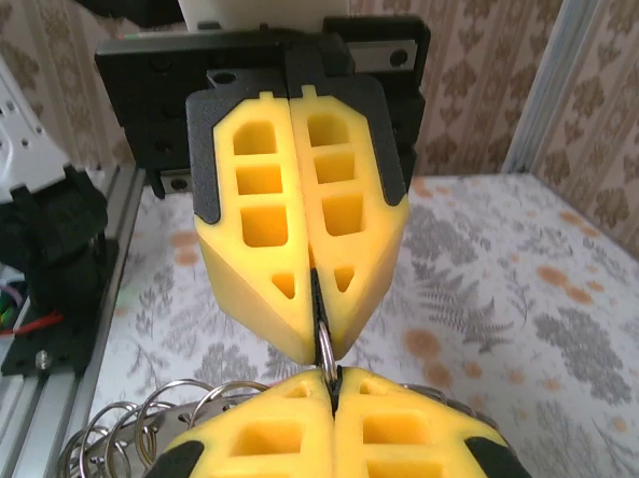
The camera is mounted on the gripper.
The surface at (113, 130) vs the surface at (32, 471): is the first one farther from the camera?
Yes.

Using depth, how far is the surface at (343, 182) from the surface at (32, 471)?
The estimated distance from the surface at (32, 471) to the surface at (343, 182) is 0.369 metres.

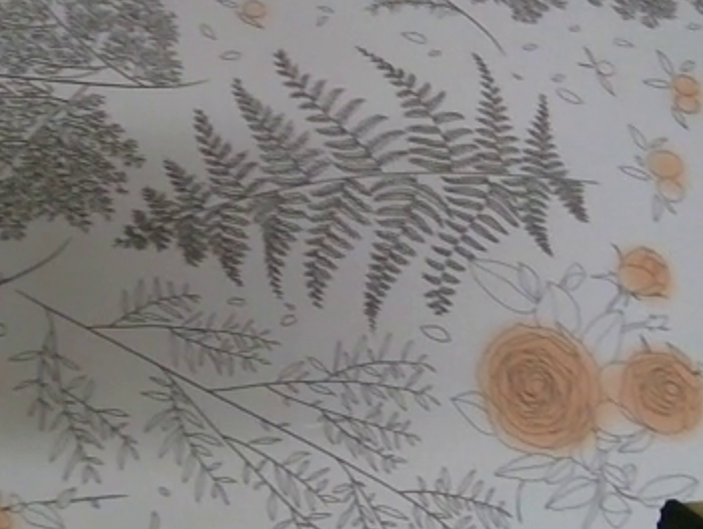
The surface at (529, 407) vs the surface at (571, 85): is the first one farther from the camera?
No.

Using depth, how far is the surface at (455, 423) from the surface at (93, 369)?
The estimated distance from the surface at (93, 369) to the surface at (455, 423) is 0.109 metres.

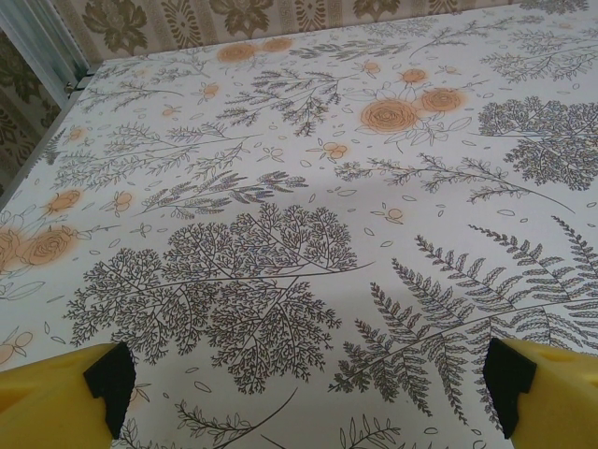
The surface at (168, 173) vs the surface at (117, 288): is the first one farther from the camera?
Yes.

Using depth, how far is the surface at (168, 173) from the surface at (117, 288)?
The estimated distance from the surface at (117, 288) to the surface at (168, 173) is 0.091 metres.

